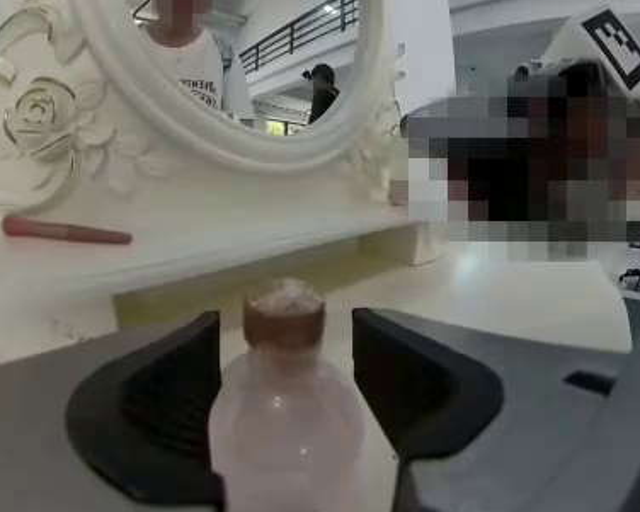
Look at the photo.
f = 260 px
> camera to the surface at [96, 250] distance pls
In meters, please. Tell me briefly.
The depth of the surface at [96, 250] is 0.135 m.
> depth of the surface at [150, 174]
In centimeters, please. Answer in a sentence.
From where the picture was taken, the surface at [150, 174] is about 21.0 cm away.
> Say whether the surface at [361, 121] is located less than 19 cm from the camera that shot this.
nope
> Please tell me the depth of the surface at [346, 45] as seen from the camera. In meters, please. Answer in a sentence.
The distance from the camera to the surface at [346, 45] is 2.768 m.
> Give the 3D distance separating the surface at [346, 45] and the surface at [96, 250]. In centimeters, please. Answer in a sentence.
The vector from the surface at [346, 45] to the surface at [96, 250] has a length of 393.0 cm.
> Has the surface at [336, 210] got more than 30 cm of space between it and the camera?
yep
